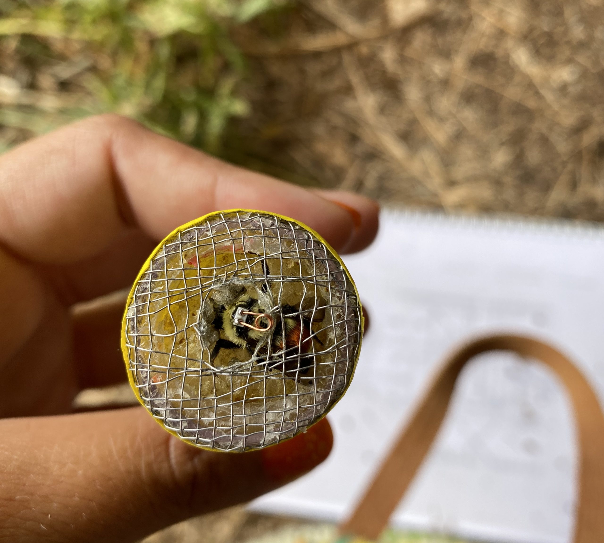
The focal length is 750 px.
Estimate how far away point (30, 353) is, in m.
0.17
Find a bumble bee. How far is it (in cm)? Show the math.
Pixel: (266, 329)
Opposite edges: (212, 299), (322, 345)
Size in the image = √((322 − 212)² + (345 − 299)²) = 119 px
True size ≈ 1.8 cm
Depth = focal length × true size / size in the image = 750 × 1.8 / 119 = 11.3 cm
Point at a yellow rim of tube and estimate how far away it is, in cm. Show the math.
Pixel: (145, 268)
Opposite edges: (129, 374), (341, 259)
Size in the image = √((341 − 129)² + (374 − 259)²) = 241 px
True size ≈ 3.8 cm
Depth = focal length × true size / size in the image = 750 × 3.8 / 241 = 11.8 cm
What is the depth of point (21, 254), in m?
0.17
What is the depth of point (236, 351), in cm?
11.5
